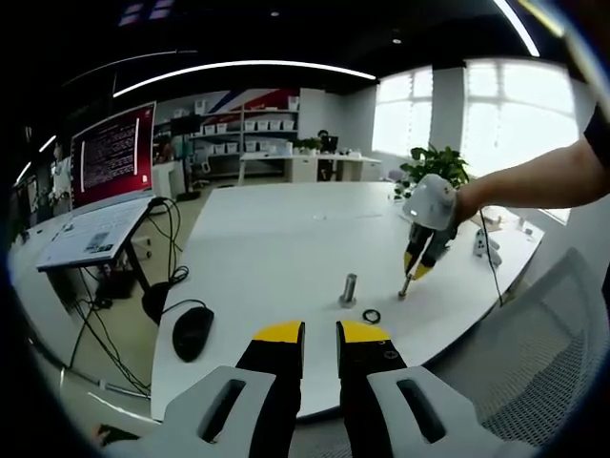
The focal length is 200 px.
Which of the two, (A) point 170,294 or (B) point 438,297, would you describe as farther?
(B) point 438,297

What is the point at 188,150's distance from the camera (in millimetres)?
3341

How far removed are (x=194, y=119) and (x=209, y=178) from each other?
1898 millimetres

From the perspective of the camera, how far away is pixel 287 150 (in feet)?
11.018

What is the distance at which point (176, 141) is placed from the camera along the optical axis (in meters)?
3.233

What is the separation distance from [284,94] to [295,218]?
232.05 inches

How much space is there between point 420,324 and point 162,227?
3.309m

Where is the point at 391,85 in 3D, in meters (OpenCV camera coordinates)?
(1.619, -3.214, 3.343)

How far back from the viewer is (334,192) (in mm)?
1105

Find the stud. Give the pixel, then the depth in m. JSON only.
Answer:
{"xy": [349, 287], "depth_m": 0.358}

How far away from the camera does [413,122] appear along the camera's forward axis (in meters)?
2.995

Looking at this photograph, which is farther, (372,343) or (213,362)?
(213,362)

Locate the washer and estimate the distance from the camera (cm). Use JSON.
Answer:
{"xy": [371, 316], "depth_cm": 34.8}

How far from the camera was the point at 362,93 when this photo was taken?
445.1cm

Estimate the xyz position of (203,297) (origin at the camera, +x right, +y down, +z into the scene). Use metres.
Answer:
(-0.238, 0.136, 0.356)

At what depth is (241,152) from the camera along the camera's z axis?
5.134 metres

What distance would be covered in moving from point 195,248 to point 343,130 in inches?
243.66

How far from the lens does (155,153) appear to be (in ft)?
10.960

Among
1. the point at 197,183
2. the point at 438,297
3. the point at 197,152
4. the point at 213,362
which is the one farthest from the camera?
the point at 197,152
